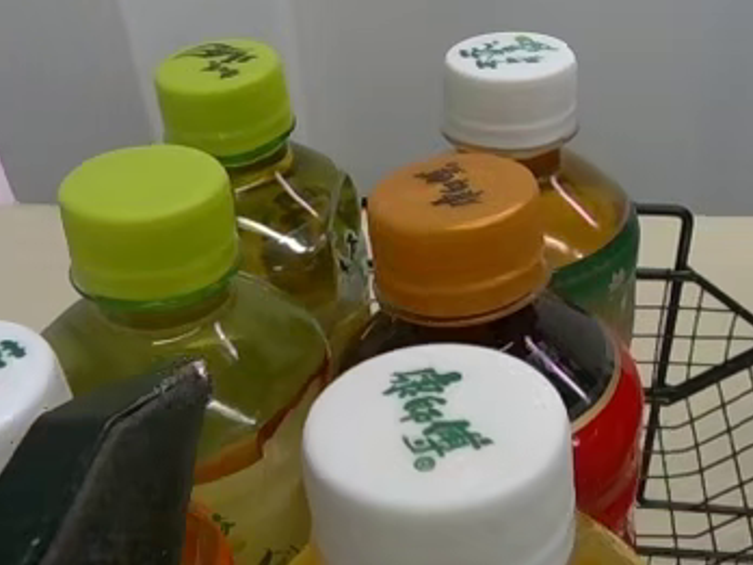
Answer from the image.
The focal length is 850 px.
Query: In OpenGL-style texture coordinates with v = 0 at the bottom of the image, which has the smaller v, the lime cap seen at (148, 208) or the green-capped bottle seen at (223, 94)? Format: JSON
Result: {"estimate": "the lime cap"}
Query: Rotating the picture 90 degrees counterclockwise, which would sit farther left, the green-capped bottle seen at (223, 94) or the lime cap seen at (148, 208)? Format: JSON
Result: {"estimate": "the green-capped bottle"}
